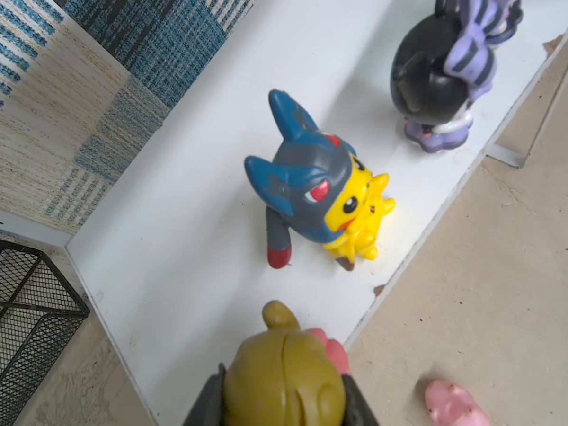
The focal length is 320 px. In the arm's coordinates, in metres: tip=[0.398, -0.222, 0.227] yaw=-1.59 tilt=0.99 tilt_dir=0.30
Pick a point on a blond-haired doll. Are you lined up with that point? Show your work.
Blond-haired doll: pixel (285, 409)
Going straight down, the gripper lands at: (282, 395)
Offset right in the image ≈ 0.009 m
Offset up in the image ≈ -0.002 m
Image right, in the arm's axes = (cos(yaw), sin(yaw)) = (cos(-1.59), sin(-1.59)) = (-0.019, -1.000)
Image up, in the arm's axes = (-sin(yaw), cos(yaw)) = (1.000, -0.019)
Move = offset right · image right + offset up · image up = 0.009 · (-0.019, -1.000) + (-0.002) · (1.000, -0.019) = (-0.002, -0.009) m
New position = tip + move = (0.398, -0.222) + (-0.002, -0.009) = (0.396, -0.231) m
Length of the move = √((-0.002)² + (-0.009)²) = 0.009 m
Lined up (within 0.02 m)? 0.009 < 0.02, so yes
